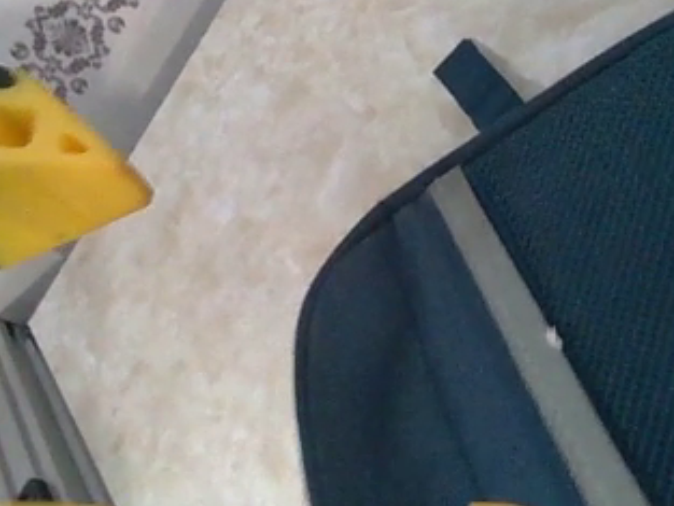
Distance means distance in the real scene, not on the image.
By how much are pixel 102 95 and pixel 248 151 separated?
22.8 cm

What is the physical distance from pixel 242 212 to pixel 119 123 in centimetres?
25.5

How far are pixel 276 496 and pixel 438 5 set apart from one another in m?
0.274

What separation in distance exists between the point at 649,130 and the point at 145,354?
393 millimetres

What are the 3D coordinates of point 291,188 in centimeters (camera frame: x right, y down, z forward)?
(-2.7, -3.8, 49.8)

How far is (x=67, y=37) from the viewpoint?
67.3cm

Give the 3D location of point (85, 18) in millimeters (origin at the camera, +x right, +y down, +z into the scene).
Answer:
(-207, -192, 677)

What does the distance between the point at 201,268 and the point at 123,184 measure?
0.356 m

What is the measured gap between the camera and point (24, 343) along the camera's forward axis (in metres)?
0.709

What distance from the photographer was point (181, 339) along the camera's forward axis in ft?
1.691

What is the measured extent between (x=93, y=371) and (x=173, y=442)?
12.2 centimetres

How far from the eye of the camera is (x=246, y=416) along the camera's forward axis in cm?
44.5

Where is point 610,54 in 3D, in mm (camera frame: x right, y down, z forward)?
(74, -54, 233)

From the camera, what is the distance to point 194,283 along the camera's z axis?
1.742 ft

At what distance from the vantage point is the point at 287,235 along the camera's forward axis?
48.1cm

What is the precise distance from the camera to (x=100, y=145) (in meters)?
0.175

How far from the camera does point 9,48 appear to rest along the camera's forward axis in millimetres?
655

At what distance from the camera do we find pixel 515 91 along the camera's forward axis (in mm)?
399
